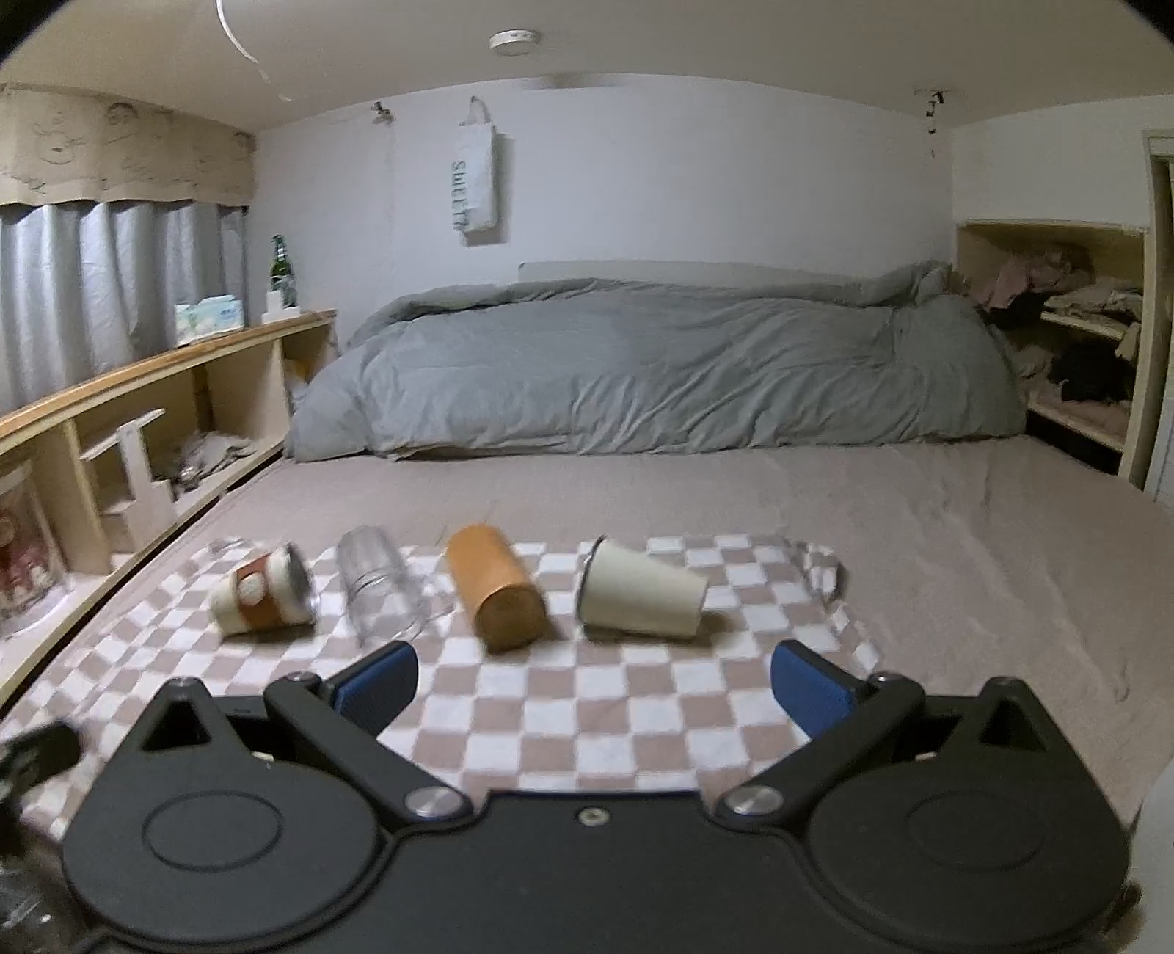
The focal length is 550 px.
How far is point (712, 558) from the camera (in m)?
0.60
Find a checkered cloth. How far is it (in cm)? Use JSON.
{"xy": [569, 713], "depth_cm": 39.3}
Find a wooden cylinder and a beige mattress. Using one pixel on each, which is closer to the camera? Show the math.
Wooden cylinder: at (499, 594), depth ≈ 44.2 cm
Beige mattress: at (988, 558), depth ≈ 68.5 cm
Comparison: 44.2 < 68.5
Closer to the camera: wooden cylinder
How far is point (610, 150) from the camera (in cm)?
127.5
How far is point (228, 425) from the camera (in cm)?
118.0
